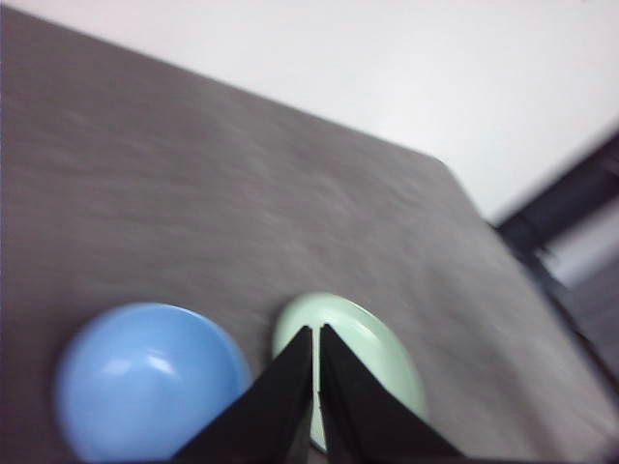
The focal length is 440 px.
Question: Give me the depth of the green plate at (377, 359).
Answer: Depth: 55.2cm.

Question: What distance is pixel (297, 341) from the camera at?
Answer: Maybe 11.0cm.

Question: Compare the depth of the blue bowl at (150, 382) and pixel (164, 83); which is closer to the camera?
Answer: It looks like the blue bowl at (150, 382) is nearer.

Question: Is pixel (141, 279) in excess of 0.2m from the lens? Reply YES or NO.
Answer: YES

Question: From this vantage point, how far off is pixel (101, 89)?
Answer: That's 57.6cm.

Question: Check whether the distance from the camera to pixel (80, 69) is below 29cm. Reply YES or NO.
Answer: NO

